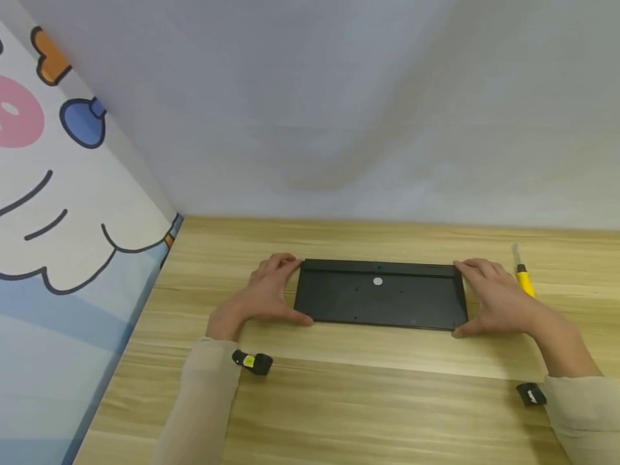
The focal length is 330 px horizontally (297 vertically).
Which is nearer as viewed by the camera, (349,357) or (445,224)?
(349,357)

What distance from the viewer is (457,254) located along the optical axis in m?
0.586

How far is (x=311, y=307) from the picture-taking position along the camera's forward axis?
55.9 cm

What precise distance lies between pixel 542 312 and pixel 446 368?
6.37 inches

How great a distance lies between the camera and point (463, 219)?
59.4 centimetres

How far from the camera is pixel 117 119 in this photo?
0.546 m

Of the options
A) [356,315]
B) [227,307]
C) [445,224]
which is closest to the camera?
[227,307]

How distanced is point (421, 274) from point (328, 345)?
8.08 inches

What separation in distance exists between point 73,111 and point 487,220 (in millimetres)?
680

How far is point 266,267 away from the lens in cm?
56.7

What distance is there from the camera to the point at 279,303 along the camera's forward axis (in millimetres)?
502

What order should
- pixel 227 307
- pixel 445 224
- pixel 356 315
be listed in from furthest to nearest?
pixel 445 224
pixel 356 315
pixel 227 307

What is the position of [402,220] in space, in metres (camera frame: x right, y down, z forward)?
(0.178, -0.025, 0.624)

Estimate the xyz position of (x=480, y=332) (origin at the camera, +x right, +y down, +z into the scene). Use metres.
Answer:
(0.252, 0.164, 0.475)

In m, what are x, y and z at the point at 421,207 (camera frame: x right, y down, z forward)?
(0.204, -0.051, 0.592)

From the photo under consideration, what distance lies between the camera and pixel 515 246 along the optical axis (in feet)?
1.876

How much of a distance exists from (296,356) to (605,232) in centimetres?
56.1

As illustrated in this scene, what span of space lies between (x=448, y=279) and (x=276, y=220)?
34.5cm

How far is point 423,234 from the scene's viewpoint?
0.611 m

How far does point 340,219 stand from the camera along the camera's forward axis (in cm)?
64.2

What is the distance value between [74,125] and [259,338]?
43.9cm

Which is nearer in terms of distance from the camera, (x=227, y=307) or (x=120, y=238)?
(x=227, y=307)

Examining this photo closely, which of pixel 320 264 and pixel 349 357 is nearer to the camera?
pixel 349 357
